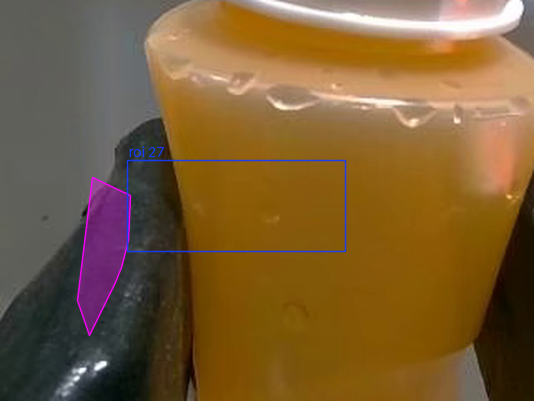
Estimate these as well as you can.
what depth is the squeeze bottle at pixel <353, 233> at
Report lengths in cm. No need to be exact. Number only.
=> 7
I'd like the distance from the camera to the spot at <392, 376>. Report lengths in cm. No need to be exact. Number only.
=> 8
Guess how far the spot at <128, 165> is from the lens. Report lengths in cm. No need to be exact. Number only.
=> 8
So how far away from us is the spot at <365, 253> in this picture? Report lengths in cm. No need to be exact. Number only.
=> 7
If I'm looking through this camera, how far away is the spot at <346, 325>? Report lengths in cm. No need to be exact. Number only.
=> 7
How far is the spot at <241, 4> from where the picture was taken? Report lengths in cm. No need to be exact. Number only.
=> 6
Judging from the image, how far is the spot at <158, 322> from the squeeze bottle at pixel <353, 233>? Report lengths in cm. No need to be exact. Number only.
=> 2
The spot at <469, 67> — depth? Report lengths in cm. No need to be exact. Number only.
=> 7
